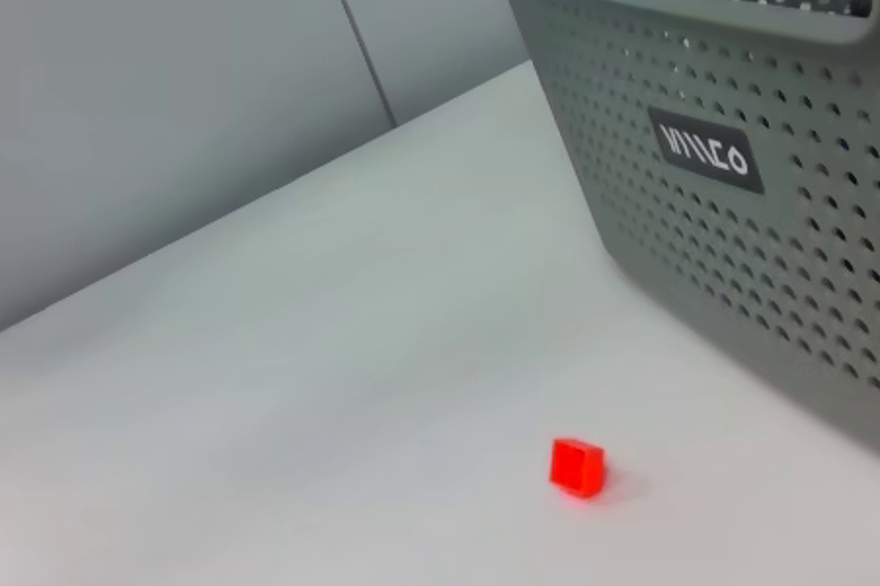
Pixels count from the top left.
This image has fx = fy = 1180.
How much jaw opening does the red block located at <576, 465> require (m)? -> roughly 0.020 meters
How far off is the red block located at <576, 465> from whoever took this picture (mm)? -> roughly 418 millimeters
